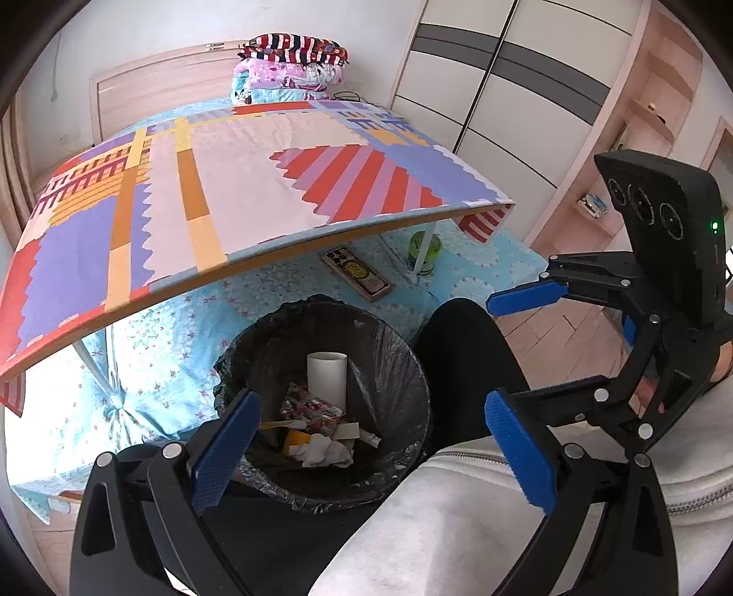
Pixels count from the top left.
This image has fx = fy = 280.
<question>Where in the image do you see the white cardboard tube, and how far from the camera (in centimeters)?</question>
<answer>(326, 377), 38.6 centimetres</answer>
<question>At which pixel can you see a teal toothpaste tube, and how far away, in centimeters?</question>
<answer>Not in this picture.</answer>
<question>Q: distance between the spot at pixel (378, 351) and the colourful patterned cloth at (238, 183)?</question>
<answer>Roughly 26.7 centimetres.</answer>
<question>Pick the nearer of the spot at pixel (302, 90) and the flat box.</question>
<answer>The flat box.</answer>
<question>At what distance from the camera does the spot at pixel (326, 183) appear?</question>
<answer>Roughly 30.5 centimetres.</answer>
